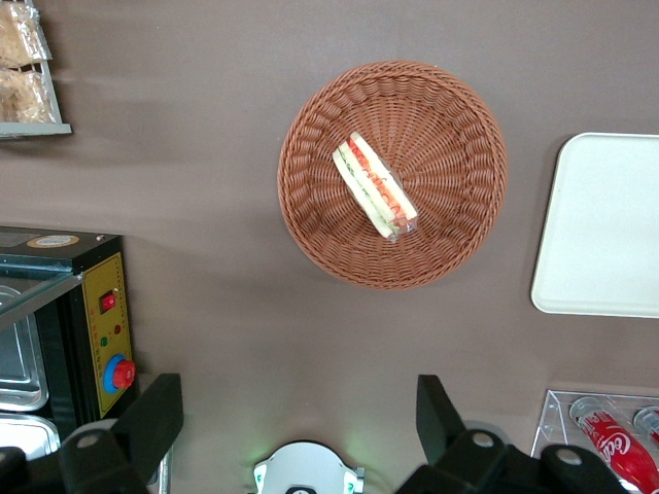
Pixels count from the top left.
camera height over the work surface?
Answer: 57.3 centimeters
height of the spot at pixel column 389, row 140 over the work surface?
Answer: 2.3 centimeters
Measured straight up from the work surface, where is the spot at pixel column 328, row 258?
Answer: 4.8 centimeters
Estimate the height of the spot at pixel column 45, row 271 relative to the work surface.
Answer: 13.2 centimeters
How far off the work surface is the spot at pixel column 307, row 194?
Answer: 1.8 centimeters
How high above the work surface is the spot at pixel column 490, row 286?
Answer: 0.0 centimeters
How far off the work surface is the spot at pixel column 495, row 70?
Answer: 0.0 centimeters
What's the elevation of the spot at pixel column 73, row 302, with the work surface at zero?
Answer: 12.9 centimeters
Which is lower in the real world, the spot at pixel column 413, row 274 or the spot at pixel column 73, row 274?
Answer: The spot at pixel column 413, row 274
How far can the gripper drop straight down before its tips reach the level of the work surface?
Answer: 43.4 centimeters
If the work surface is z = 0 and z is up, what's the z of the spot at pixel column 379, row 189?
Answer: 9.8 centimeters
